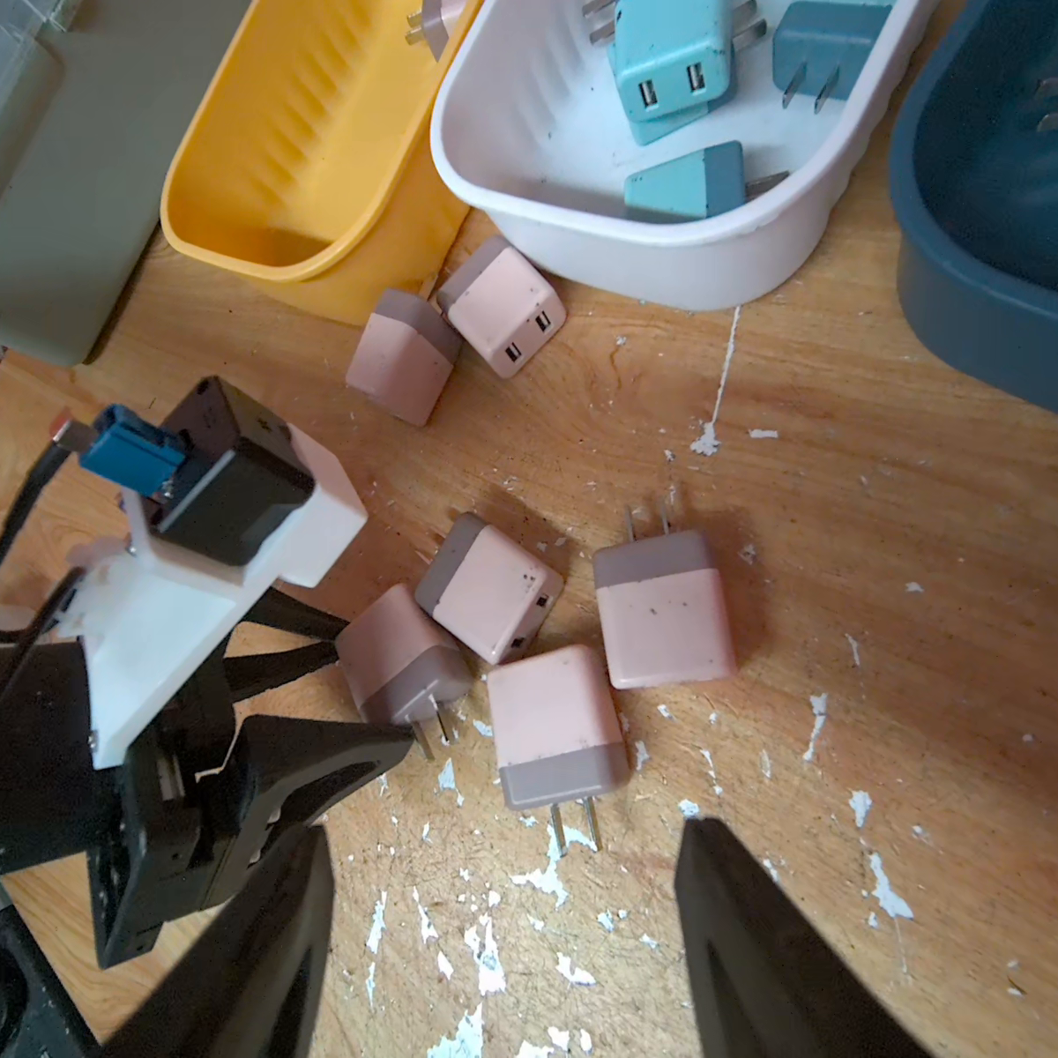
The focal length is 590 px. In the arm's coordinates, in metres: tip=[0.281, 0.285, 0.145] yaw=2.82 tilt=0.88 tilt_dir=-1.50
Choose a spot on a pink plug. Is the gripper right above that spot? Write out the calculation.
Pink plug: at (500, 302)
Going straight down, the gripper lands at: (660, 788)
Gap right in the picture ≈ -0.049 m
Gap up in the picture ≈ 0.183 m
Picture right, in the arm's axes = (cos(yaw), sin(yaw)) = (cos(2.82), sin(2.82)) = (-0.949, 0.316)
Picture up, in the arm's axes = (-sin(yaw), cos(yaw)) = (-0.316, -0.949)
Move = gap right × picture right + gap up × picture up = -0.049 × (-0.949, 0.316) + 0.183 × (-0.316, -0.949) = (-0.011, -0.189) m
New position = tip + move = (0.281, 0.285) + (-0.011, -0.189) = (0.270, 0.096) m
Distance to move = √((-0.011)² + (-0.189)²) = 0.189 m
Lined up (within 0.02 m)? 0.189 ≥ 0.02, so no
